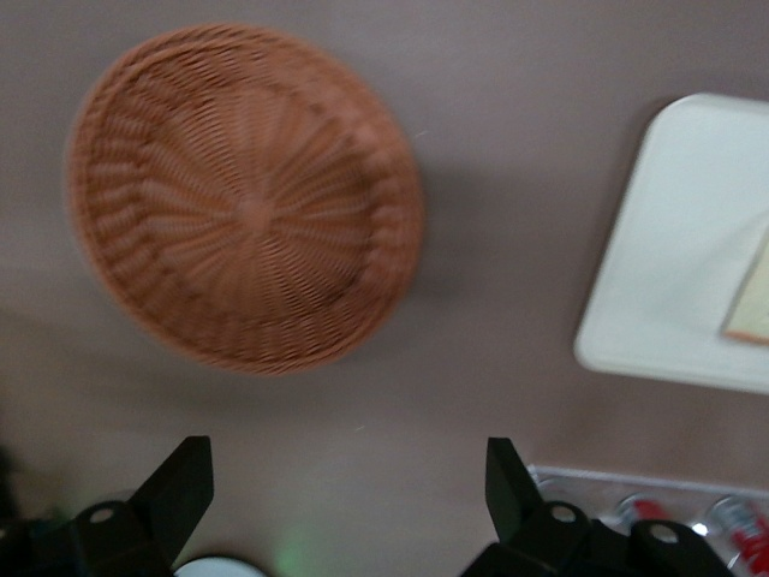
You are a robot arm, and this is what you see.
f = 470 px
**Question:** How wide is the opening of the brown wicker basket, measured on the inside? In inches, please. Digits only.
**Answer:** 10.8

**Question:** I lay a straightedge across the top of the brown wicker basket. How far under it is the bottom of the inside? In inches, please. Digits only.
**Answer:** 1.8

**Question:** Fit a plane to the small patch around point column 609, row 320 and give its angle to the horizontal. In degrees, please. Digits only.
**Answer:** 2

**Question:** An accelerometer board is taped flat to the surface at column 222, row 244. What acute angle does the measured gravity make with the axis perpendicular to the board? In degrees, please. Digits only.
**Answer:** 3

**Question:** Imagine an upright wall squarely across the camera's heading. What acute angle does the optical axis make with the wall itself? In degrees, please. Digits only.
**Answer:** 23

